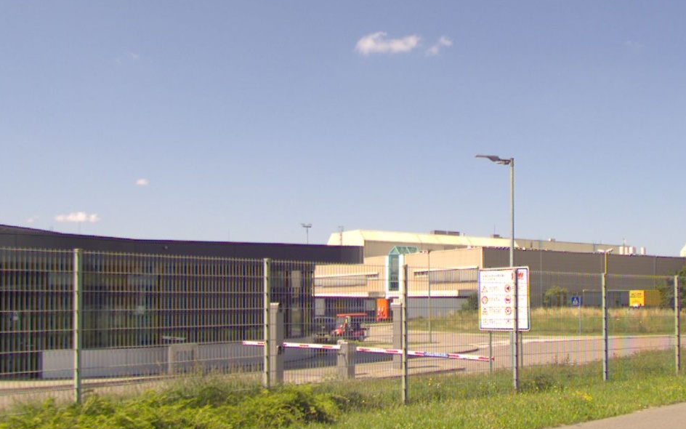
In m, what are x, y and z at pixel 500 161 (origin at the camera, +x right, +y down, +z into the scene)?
(4.40, -1.42, 20.22)

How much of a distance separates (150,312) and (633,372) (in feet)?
33.0

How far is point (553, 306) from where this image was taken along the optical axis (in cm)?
1269

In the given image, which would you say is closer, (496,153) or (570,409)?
(570,409)

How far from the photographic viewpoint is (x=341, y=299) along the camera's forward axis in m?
10.1

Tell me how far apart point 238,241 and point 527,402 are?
1797cm

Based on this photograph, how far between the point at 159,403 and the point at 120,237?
53.2 feet

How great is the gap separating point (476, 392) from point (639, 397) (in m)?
2.51

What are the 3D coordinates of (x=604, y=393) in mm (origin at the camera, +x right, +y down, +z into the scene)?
(4251, 2790, 11313)

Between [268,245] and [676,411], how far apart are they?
20022 mm

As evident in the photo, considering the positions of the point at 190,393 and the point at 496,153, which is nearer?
the point at 190,393

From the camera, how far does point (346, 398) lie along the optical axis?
33.3ft

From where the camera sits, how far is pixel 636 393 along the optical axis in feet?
36.8

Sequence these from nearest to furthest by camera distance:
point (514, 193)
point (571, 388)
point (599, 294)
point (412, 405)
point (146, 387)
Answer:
point (146, 387)
point (412, 405)
point (571, 388)
point (599, 294)
point (514, 193)

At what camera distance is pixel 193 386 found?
884cm

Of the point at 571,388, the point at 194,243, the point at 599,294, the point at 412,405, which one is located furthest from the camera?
the point at 194,243

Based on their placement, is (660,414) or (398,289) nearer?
(660,414)

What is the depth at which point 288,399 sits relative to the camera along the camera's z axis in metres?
8.65

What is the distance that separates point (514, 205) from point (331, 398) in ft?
34.8

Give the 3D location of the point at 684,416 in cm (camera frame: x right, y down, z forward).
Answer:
(450, 255, 915)

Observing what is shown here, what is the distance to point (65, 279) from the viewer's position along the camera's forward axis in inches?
300

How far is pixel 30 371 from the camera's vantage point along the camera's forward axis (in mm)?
23695

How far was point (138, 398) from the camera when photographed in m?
7.98
